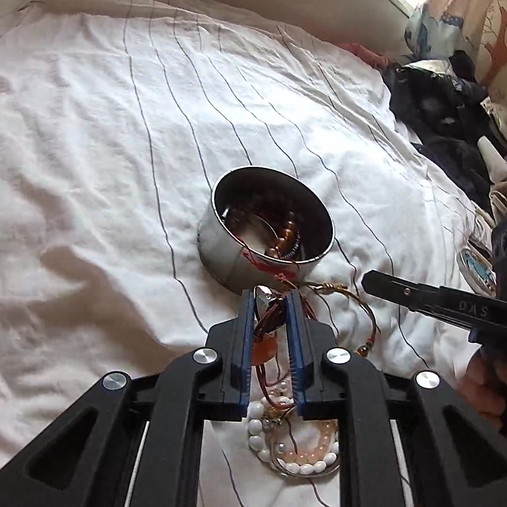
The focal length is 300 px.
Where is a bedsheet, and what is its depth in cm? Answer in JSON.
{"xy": [56, 162], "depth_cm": 17.1}
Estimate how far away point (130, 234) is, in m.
0.18
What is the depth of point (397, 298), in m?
0.20
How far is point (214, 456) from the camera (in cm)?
11.2
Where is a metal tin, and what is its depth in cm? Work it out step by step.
Location: (240, 268)
Edges: (212, 189), (307, 273)
Size in the image = sqrt((307 - 212)^2 + (273 - 189)^2) = 127 px
True size ≈ 8.8 cm
Distance from the camera = focal length * true size / size in the image = 300 * 8.8 / 127 = 20.8 cm
